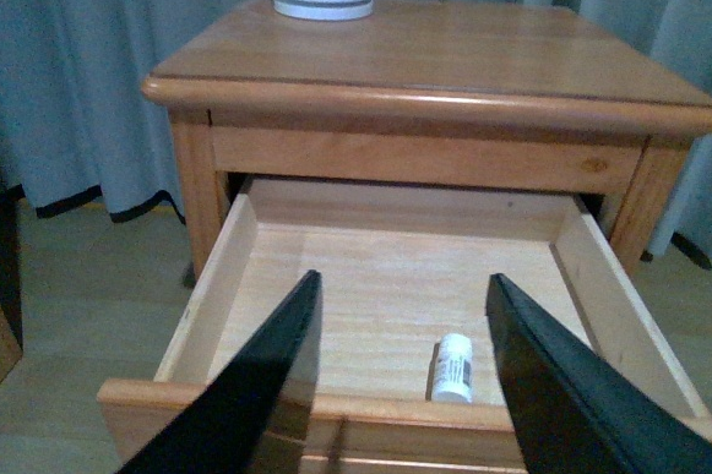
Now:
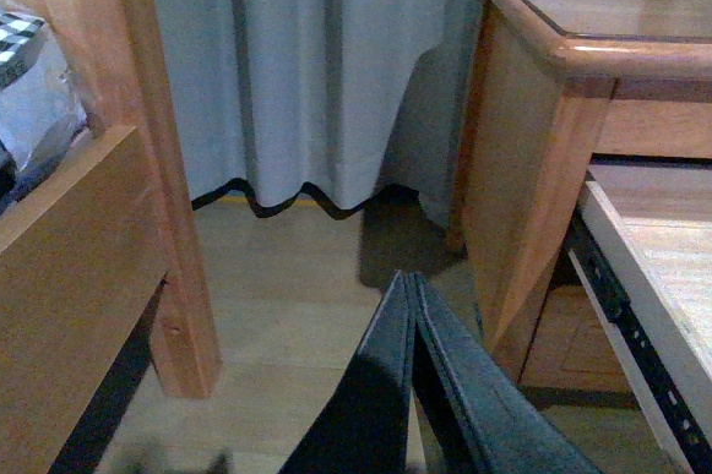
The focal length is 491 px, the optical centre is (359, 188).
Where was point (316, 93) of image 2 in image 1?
hidden
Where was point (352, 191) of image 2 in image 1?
hidden
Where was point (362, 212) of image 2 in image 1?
hidden
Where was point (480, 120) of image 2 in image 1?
hidden
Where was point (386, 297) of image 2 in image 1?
on the gripper
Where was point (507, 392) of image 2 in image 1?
on the gripper
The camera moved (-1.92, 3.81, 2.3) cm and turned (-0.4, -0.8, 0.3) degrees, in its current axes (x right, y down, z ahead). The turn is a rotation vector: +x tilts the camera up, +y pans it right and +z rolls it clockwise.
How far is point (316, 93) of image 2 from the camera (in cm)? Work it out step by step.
Match in image 1: hidden, so can't triangulate
Depth ≈ 89.0 cm
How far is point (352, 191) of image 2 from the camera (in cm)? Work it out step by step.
Match in image 1: hidden, so can't triangulate
Depth ≈ 96.1 cm
